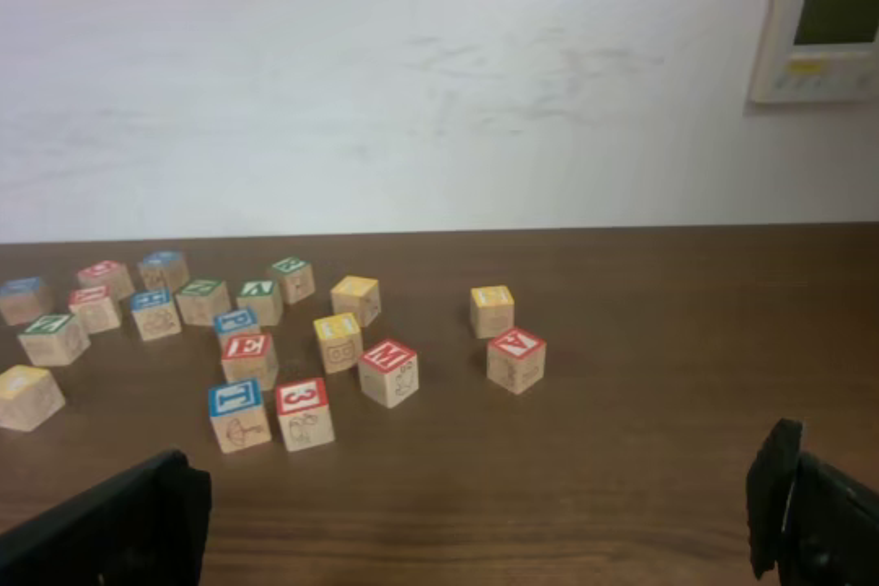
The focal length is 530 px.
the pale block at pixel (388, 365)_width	39mm.
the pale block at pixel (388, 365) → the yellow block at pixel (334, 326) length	66mm.
